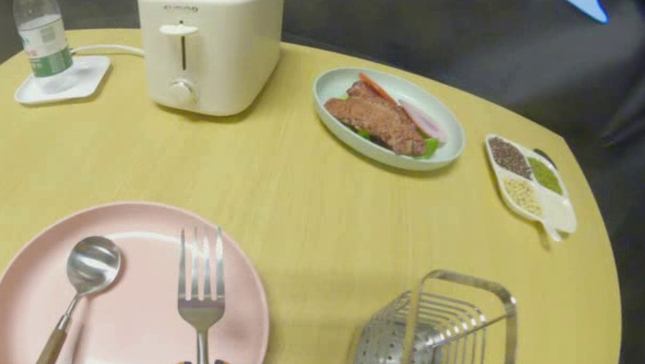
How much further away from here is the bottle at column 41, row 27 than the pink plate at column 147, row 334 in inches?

3.7 in

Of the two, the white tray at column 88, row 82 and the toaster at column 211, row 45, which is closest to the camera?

the toaster

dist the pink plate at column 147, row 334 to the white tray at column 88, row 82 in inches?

15.8 in

